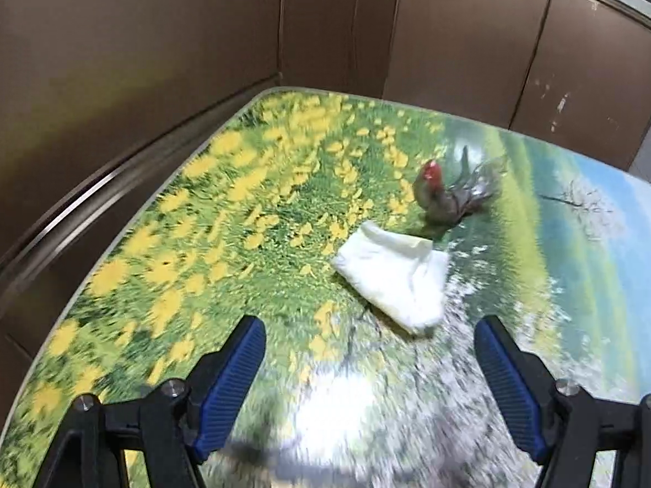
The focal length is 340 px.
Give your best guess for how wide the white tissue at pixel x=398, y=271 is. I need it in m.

0.071 m

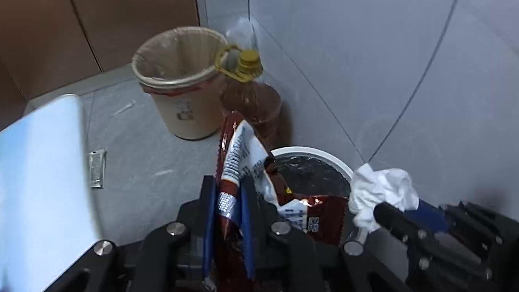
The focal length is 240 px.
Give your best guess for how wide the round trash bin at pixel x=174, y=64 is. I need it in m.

0.216 m

